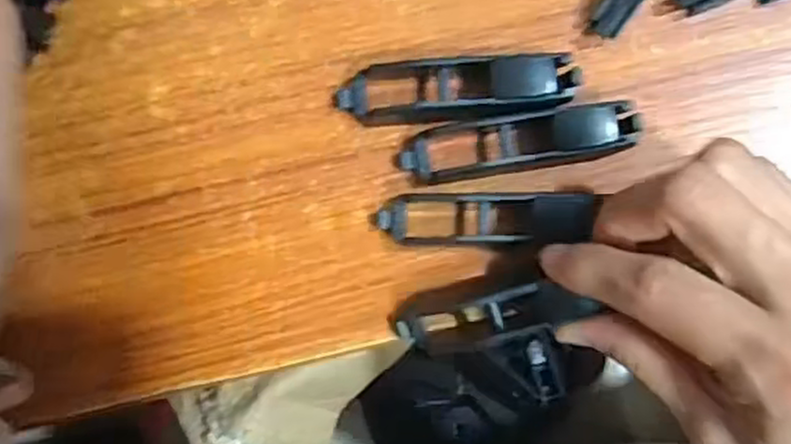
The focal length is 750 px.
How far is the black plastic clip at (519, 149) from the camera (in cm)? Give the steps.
Edges: (395, 163), (640, 121)
Actual span ~ 7.9 cm
Span in the image = sqrt((640 - 395)**2 + (163 - 121)**2) = 249 px
Depth = focal length * actual span / span in the image = 750 * 7.9 / 249 = 23.8 cm
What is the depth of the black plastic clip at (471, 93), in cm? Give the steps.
Edges: (331, 98), (580, 79)
Actual span ~ 8.0 cm
Span in the image = sqrt((580 - 331)**2 + (98 - 79)**2) = 250 px
Depth = focal length * actual span / span in the image = 750 * 8.0 / 250 = 24.0 cm
